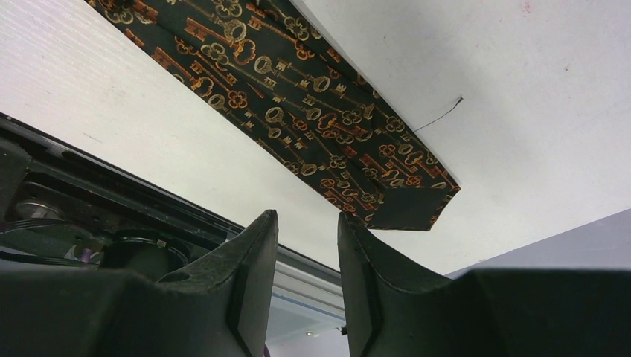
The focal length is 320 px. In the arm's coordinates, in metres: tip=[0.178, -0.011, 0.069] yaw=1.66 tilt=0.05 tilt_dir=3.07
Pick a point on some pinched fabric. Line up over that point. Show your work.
Pinched fabric: pixel (244, 51)
Where the gripper would land: (306, 140)
Gap right in the image ~ -0.027 m
Gap up in the image ~ 0.057 m
Image right, in the arm's axes = (cos(yaw), sin(yaw)) = (cos(1.66), sin(1.66)) = (-0.089, 0.996)
Image up, in the arm's axes = (-sin(yaw), cos(yaw)) = (-0.996, -0.089)
Move = gap right * image right + gap up * image up = -0.027 * (-0.089, 0.996) + 0.057 * (-0.996, -0.089) = (-0.054, -0.032) m
New position = tip + move = (0.178, -0.011) + (-0.054, -0.032) = (0.124, -0.043) m
Distance to move = sqrt((-0.054)**2 + (-0.032)**2) = 0.063 m
Already lined up (within 0.02 m)? 0.063 >= 0.02, so no
